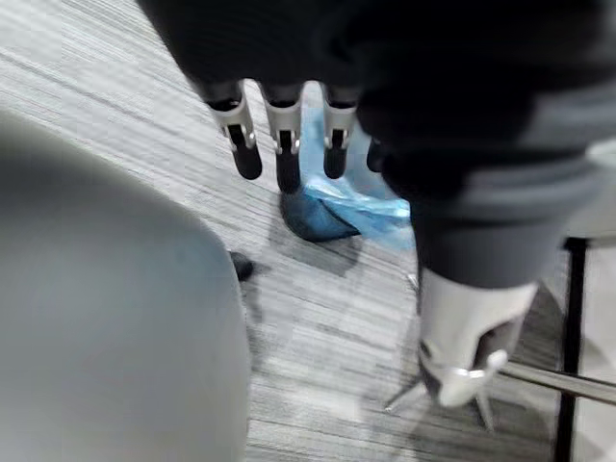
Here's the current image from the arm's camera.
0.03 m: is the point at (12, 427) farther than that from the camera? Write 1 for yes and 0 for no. 1
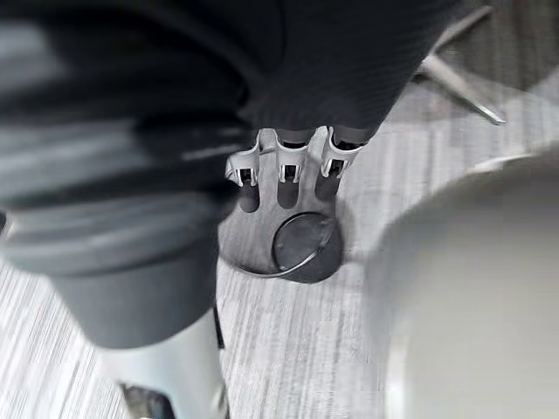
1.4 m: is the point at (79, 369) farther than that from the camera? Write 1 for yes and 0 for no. 0
